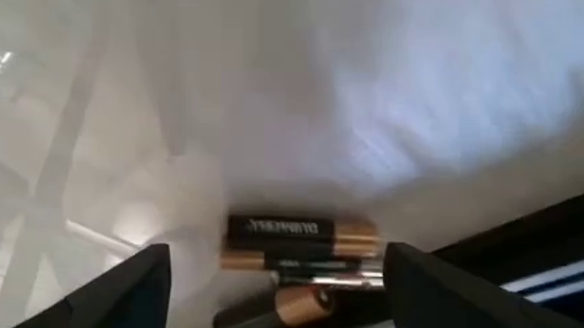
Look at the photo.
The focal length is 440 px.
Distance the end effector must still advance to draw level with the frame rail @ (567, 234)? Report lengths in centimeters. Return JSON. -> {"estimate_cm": 1.6}
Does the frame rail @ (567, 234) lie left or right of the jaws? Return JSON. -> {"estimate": "right"}
